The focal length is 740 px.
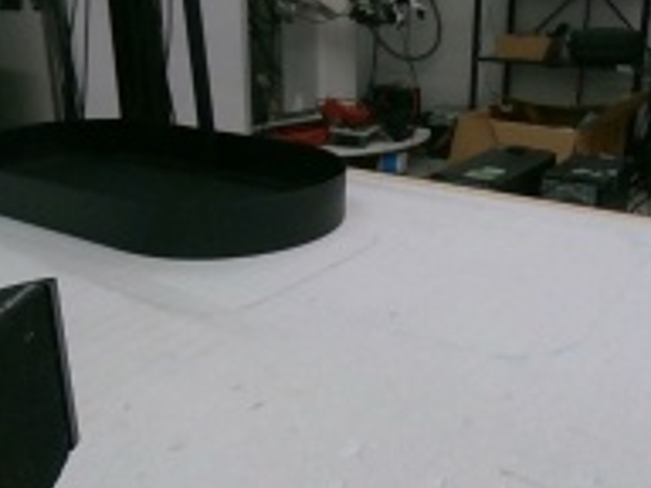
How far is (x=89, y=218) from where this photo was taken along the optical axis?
1.319 feet

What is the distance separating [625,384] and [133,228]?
24.9 cm

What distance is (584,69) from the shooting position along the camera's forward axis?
3213 millimetres

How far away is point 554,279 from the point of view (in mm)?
349

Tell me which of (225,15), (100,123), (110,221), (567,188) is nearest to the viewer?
(110,221)

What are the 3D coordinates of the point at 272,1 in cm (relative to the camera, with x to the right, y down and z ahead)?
(-22.7, -104.9, 324.5)

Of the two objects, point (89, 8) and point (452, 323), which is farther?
point (89, 8)

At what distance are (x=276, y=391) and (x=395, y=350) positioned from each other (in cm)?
5.3

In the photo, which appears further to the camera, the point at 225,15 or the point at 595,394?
the point at 225,15

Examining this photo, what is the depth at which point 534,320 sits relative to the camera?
0.307 meters

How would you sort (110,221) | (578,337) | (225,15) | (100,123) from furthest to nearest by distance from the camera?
(225,15) > (100,123) > (110,221) > (578,337)

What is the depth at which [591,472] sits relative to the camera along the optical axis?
0.691 ft

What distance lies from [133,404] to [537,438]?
13.4 cm

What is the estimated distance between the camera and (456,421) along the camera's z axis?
0.237m

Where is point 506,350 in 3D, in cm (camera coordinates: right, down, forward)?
(7.0, 4.2, 28.4)

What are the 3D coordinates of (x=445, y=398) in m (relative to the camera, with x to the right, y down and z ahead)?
(0.041, 0.053, 0.251)

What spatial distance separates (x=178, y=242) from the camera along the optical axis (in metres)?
0.380

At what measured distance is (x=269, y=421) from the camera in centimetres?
23.9

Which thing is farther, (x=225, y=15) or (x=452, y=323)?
(x=225, y=15)

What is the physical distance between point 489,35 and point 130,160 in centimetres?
324.9

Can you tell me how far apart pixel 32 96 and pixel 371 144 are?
57.50 inches

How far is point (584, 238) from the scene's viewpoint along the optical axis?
40.4cm

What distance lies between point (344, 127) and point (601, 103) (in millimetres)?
1117
